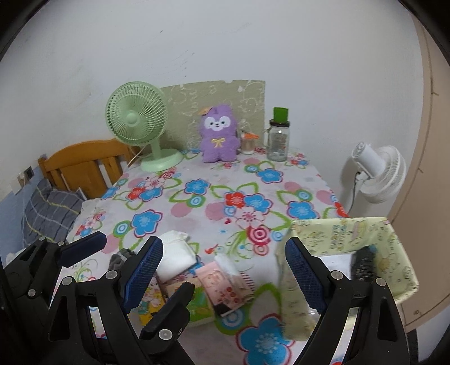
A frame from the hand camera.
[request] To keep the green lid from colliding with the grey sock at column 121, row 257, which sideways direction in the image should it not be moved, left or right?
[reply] left
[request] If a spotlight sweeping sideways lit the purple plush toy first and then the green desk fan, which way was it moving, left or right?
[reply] left
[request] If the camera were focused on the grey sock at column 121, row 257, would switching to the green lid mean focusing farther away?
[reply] yes
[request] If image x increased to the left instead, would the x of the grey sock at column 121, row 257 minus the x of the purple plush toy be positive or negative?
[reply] positive
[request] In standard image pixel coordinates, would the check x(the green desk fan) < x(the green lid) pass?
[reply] yes
